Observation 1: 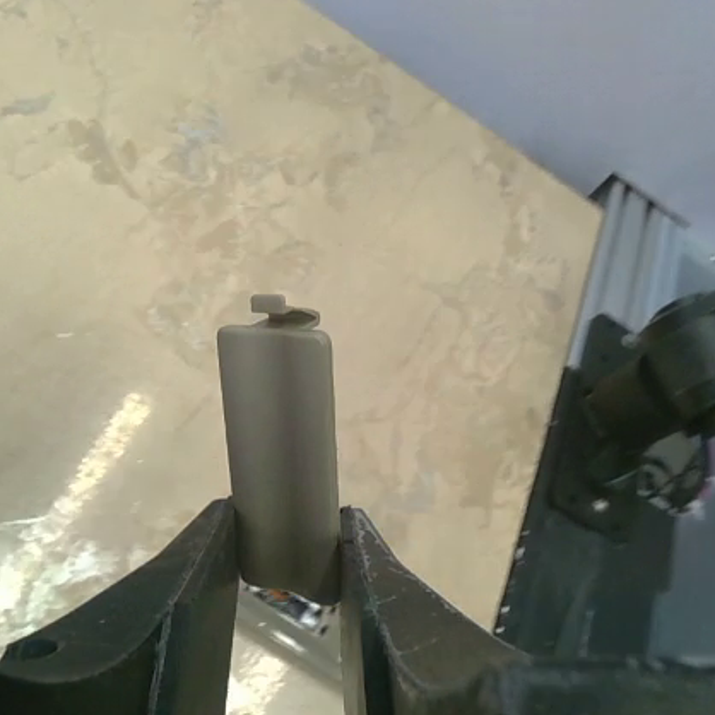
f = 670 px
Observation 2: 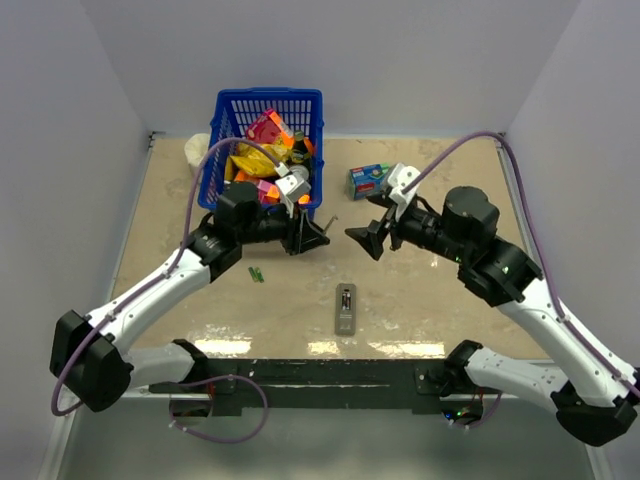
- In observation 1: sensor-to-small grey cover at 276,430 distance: 12.3 centimeters
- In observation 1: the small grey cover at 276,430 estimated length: 5.8 centimeters
